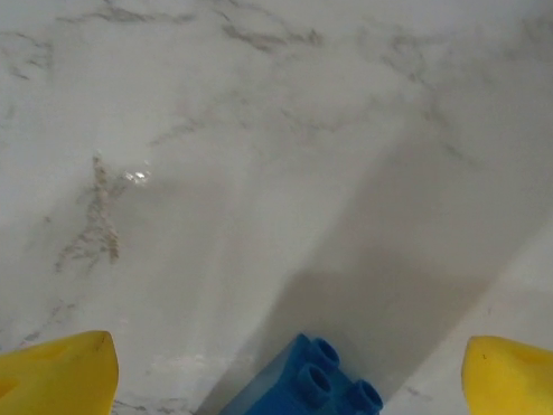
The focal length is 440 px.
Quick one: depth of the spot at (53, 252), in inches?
5.8 in
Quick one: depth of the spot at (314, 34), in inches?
4.8 in
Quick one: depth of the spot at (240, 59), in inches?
5.0 in
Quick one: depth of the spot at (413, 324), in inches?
4.8 in
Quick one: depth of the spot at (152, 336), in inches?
5.6 in
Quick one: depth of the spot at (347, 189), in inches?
4.9 in
